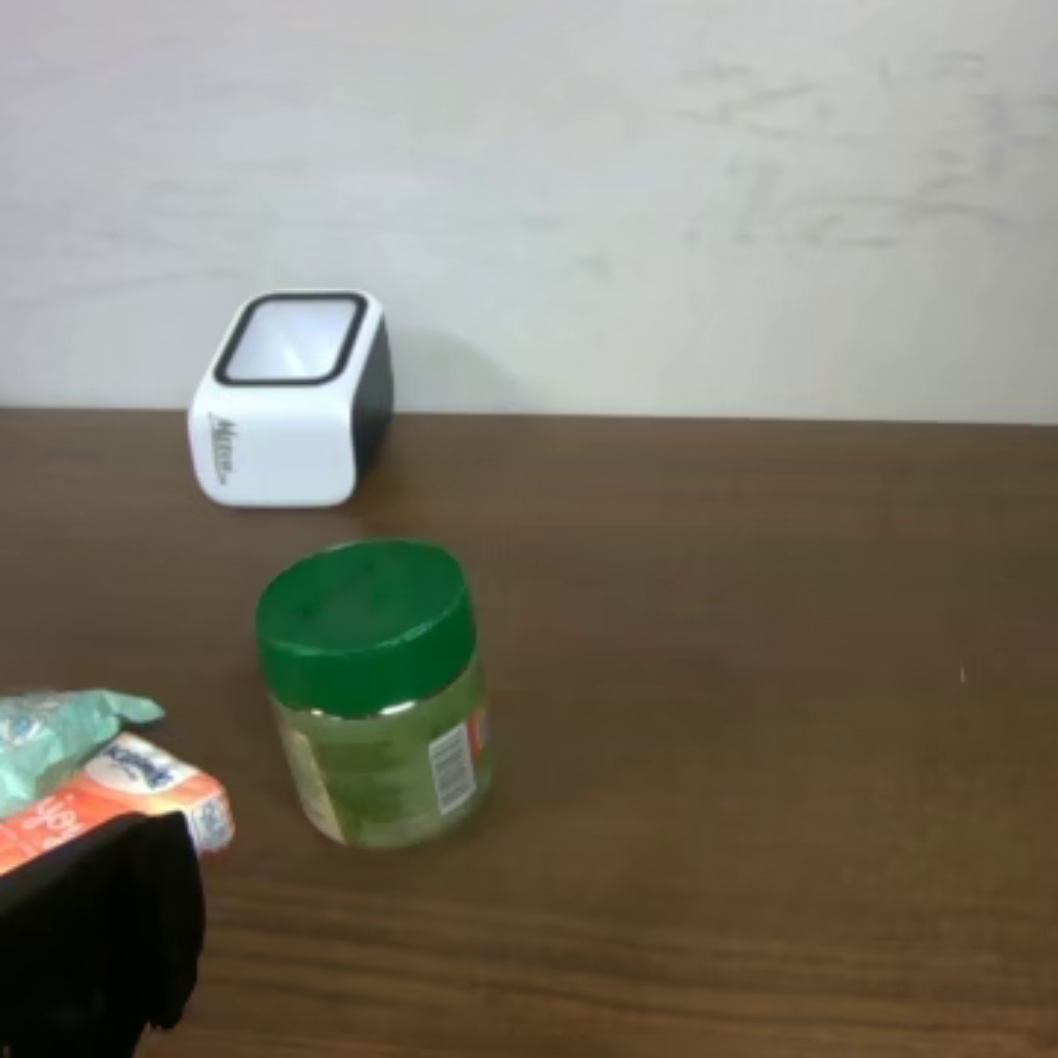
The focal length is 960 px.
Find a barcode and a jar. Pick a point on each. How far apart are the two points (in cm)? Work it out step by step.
Barcode: pixel (451, 753), depth: about 30.4 cm
Jar: pixel (365, 612), depth: about 29.0 cm
Offset across the image: about 5.2 cm
Depth offset = 30.4 - 29.0 = 1.4 cm
Straight-line distance = sqrt(offset across the image^2 + depth offset^2) = sqrt(5.2^2 + 1.4^2) = 5.4 cm
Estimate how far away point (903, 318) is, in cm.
58.5
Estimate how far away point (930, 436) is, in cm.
60.1
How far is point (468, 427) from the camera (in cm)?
62.3
